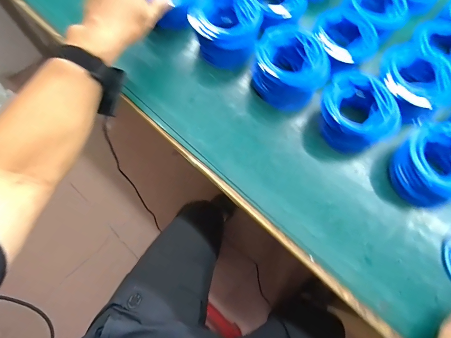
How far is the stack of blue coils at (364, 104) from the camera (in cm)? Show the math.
Endpoints: (354, 69), (354, 153)
True span ≈ 12.6 cm
Apparent span = 153 - 69 = 84 px
Focal length ≈ 280 px
Distance = focal length * true span / apparent span = 280 * 12.6 / 84 = 42.0 cm
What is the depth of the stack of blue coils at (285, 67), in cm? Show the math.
Endpoints: (290, 24), (290, 111)
True span ≈ 13.9 cm
Apparent span = 111 - 24 = 87 px
Distance = focal length * true span / apparent span = 280 * 13.9 / 87 = 44.7 cm
